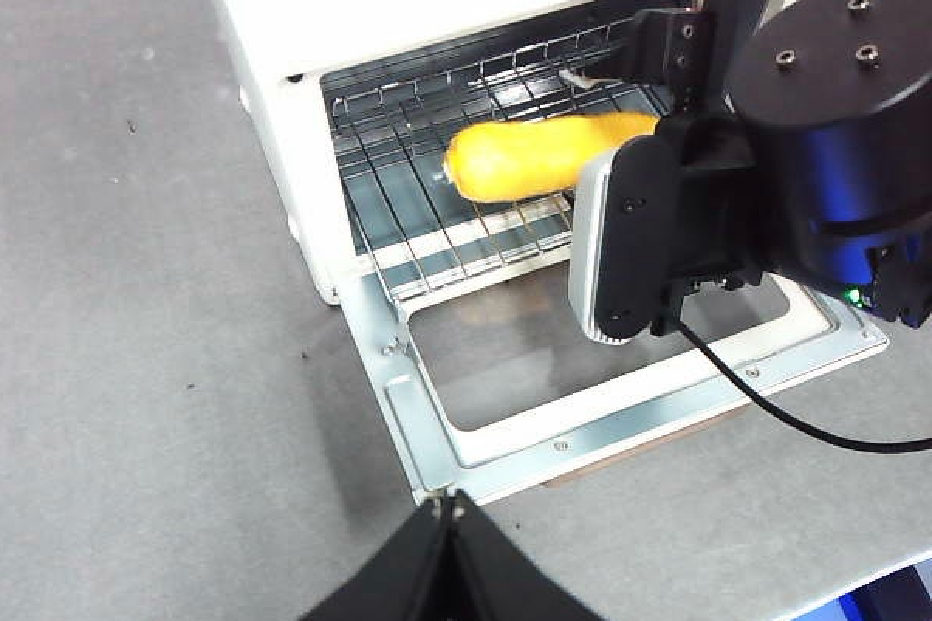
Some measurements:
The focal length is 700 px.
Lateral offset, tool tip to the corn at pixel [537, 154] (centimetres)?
right by 4.9cm
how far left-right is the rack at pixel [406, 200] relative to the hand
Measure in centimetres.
left by 2.8cm
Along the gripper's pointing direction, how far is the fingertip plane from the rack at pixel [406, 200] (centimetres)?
35.5cm
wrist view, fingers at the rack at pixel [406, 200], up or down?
up
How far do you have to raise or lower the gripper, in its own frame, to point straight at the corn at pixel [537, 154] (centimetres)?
up by 4.7cm
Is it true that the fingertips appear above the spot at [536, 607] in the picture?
yes
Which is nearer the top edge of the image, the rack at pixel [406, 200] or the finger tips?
the rack at pixel [406, 200]
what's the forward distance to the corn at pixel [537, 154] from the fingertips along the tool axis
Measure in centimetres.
30.3cm
